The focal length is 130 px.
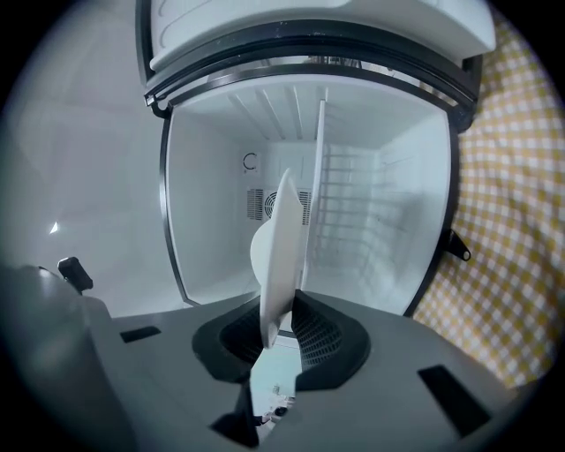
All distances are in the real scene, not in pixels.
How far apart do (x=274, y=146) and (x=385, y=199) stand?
296 mm

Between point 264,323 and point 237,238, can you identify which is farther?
point 237,238

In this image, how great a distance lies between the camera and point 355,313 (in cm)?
6.1

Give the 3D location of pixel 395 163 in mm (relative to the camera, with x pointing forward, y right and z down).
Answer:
(206, 224, -125)

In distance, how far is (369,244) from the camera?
31.3 cm

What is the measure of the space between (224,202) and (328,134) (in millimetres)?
293

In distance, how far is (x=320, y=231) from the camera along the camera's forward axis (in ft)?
1.164

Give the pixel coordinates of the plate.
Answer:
(285, 256)

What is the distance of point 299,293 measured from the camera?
0.095 metres

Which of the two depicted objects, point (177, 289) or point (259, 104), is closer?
point (259, 104)

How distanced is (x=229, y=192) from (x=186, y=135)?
0.583 ft

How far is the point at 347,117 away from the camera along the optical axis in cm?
17.1

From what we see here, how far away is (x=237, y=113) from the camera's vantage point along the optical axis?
0.592 ft

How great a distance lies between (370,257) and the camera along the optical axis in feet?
0.983

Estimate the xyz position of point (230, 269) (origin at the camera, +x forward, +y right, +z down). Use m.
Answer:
(0.349, -0.145, 0.120)

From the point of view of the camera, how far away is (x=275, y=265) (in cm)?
7.4

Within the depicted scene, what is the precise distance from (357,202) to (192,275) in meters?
0.425

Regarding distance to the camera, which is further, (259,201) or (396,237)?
(259,201)
